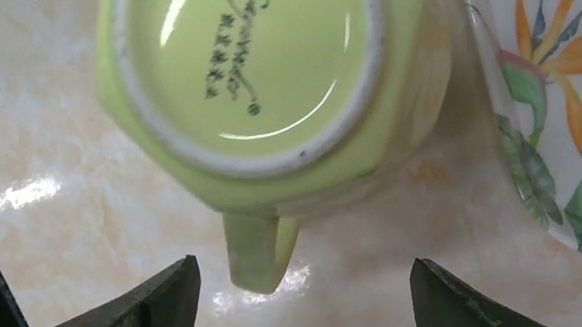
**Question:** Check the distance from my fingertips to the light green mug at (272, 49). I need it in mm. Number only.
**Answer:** 85

